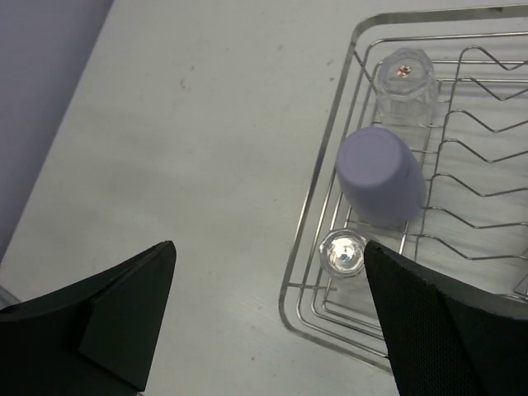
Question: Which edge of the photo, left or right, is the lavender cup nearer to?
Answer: right

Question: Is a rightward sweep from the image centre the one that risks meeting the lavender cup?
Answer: yes

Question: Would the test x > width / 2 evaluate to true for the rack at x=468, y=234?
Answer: yes

